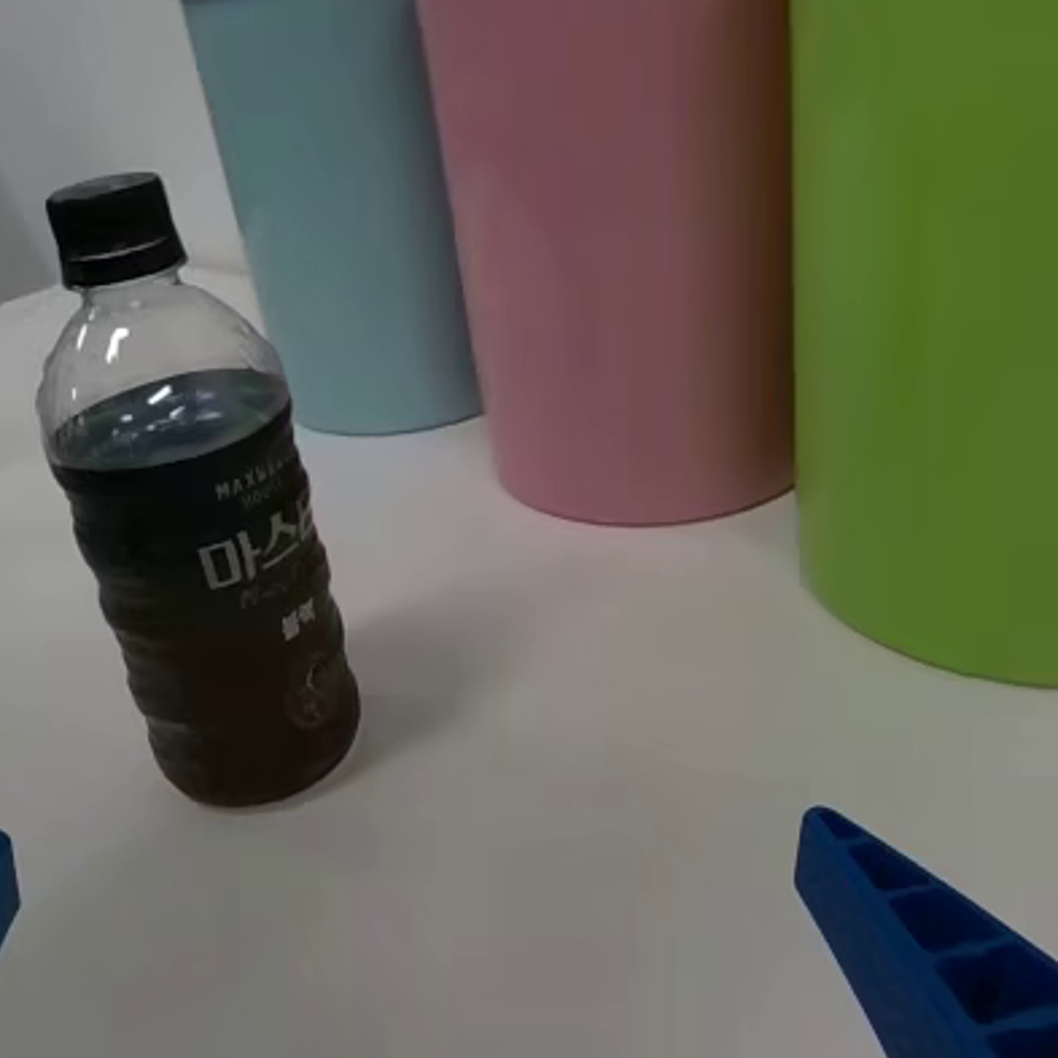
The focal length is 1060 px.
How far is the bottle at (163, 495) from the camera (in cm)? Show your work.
Physical size ≈ 6.2 cm
Edge pixels: (75, 518), (299, 462)
Apparent size = √((299 − 75)² + (518 − 462)²) = 231 px
Distance from the camera = focal length × physical size / apparent size = 1060 × 6.2 / 231 = 28.5 cm
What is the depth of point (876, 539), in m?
0.331
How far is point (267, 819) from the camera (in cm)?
32.4
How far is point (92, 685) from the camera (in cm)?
40.5
